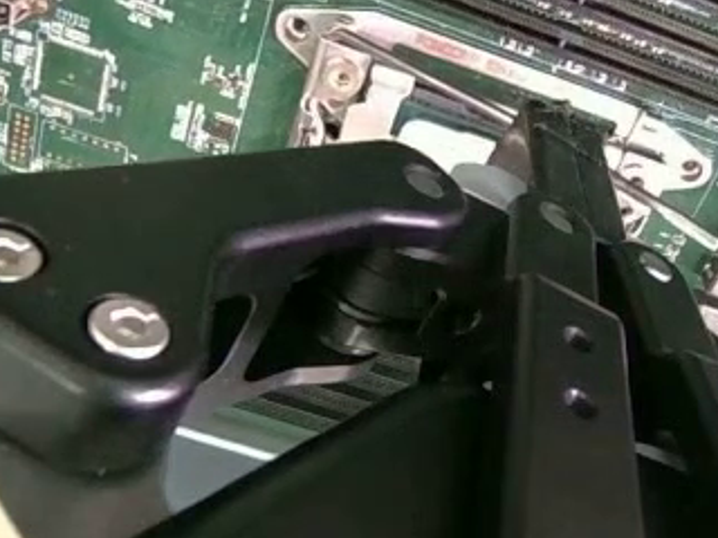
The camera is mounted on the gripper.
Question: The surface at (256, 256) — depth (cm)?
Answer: 9.4 cm

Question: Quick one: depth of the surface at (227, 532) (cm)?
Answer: 6.8 cm

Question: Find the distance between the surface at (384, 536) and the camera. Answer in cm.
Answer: 7.2 cm

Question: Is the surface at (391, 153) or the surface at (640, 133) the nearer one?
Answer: the surface at (391, 153)

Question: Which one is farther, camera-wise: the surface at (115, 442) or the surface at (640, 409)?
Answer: the surface at (640, 409)

